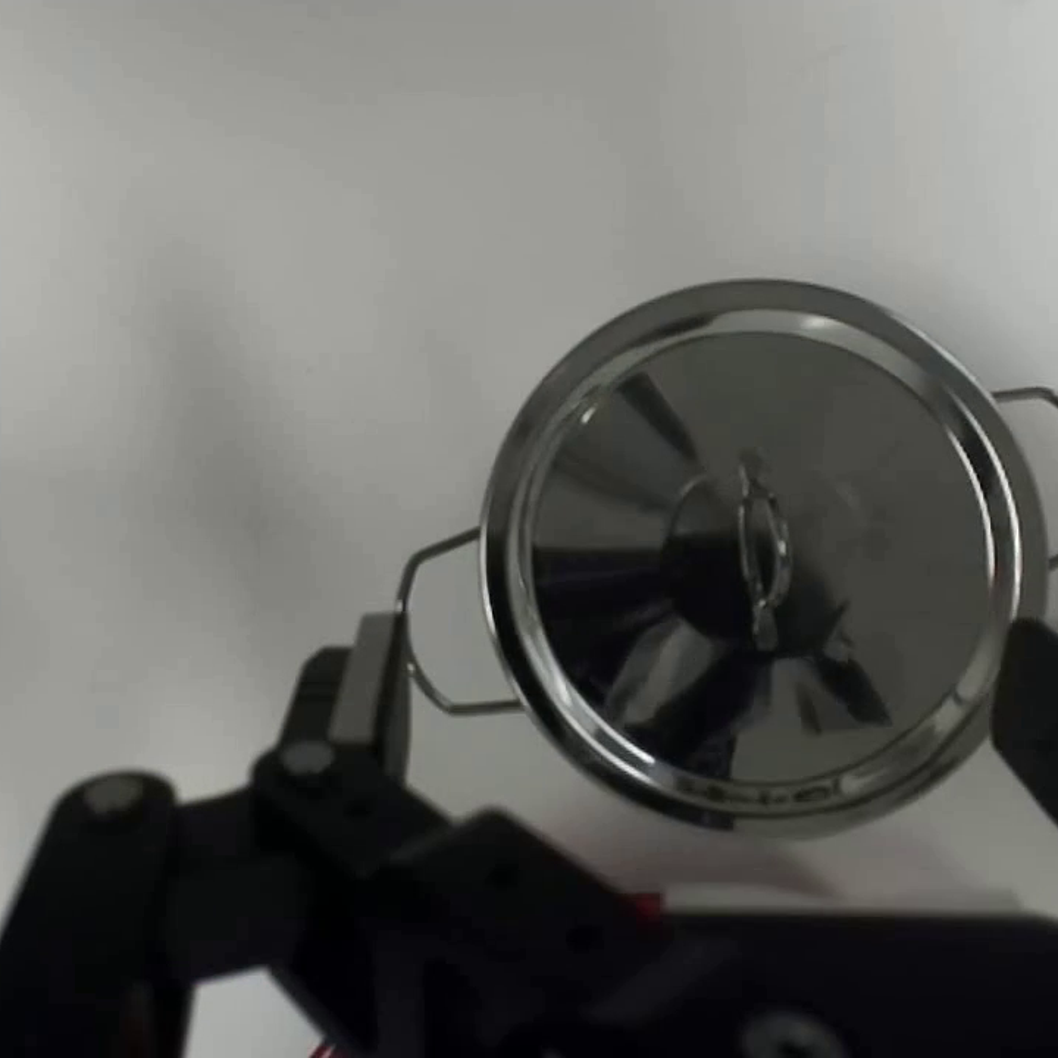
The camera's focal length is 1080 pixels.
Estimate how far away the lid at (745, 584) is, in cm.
19.0
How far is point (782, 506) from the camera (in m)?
0.193
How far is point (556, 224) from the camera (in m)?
0.263
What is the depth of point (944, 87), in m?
0.262
